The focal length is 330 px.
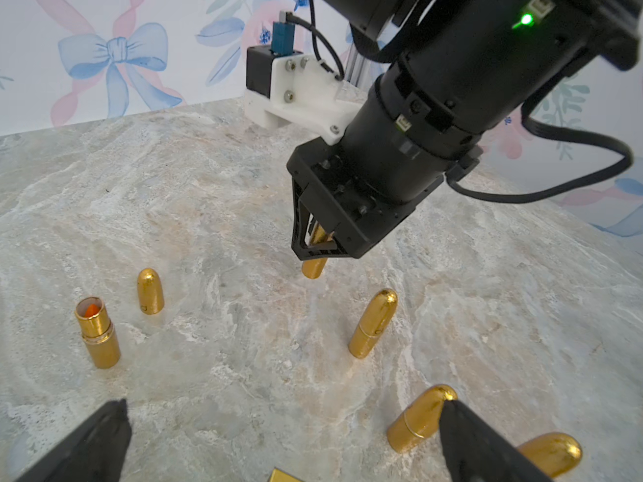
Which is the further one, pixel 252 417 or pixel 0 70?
pixel 0 70

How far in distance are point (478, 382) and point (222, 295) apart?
23.5 cm

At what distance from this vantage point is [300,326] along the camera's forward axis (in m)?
0.297

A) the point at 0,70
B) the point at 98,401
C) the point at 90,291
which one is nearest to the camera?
the point at 98,401

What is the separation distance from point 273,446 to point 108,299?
0.567 ft

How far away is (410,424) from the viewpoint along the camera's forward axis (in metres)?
0.227

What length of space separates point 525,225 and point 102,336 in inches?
20.62

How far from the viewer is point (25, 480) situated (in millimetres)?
60

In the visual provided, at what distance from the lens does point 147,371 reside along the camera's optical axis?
23.6 centimetres

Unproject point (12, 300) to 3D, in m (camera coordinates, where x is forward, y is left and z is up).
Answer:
(0.240, 0.248, -0.045)

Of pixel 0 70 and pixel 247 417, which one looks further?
pixel 0 70

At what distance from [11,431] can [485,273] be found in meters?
0.445

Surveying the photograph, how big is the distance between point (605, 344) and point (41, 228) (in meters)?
0.575

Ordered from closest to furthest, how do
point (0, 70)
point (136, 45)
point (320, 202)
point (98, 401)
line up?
point (320, 202), point (98, 401), point (0, 70), point (136, 45)

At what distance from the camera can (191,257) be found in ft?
1.031

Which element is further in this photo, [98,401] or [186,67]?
[186,67]

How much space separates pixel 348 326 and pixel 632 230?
1.672ft

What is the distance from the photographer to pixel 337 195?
0.180 metres

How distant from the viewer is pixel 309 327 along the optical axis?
0.298 metres

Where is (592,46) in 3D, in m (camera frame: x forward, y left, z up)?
(0.125, -0.094, 0.065)

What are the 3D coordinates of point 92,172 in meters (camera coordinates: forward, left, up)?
(0.355, 0.269, 0.075)

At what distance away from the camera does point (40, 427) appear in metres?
0.195

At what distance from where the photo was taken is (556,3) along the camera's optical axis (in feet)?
0.383
